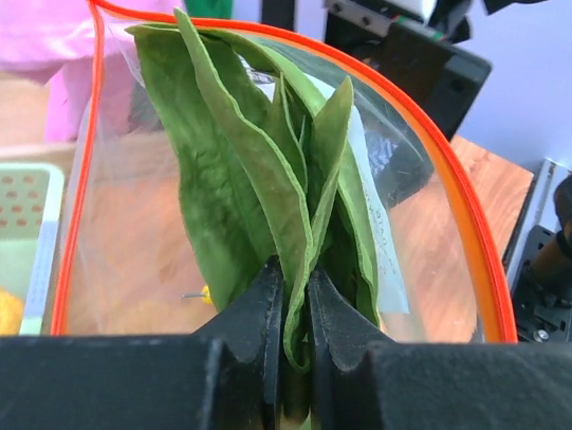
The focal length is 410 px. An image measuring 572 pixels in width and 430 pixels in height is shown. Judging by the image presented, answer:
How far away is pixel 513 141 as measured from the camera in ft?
2.31

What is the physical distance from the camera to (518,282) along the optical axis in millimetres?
452

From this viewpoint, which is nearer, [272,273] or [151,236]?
[272,273]

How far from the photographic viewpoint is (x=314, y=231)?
0.11 metres

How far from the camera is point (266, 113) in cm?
13.7

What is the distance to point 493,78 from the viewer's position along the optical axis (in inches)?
26.50

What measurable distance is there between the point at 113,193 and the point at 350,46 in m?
0.30

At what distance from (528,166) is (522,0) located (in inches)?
21.00

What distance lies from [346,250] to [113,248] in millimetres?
322

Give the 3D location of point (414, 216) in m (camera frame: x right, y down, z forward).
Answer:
(0.161, 0.002, 0.510)

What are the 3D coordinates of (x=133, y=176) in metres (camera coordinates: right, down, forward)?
(-0.167, -0.042, 0.459)

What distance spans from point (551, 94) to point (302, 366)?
0.72 meters

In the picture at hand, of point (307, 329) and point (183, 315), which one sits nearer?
point (307, 329)

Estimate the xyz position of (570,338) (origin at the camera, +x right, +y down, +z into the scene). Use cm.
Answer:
(29.4, 12.7, 41.1)

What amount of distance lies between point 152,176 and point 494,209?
0.45 meters

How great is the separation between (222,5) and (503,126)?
0.51 metres

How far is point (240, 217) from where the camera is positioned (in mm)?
137

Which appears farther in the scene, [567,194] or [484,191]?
[484,191]

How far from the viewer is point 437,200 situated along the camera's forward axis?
54.2 cm

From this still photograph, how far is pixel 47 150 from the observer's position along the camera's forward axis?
1.296 ft

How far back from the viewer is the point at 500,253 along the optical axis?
49.2cm

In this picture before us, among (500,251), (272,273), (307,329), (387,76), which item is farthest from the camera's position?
(500,251)

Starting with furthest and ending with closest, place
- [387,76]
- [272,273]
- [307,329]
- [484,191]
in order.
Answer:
[484,191] → [387,76] → [272,273] → [307,329]
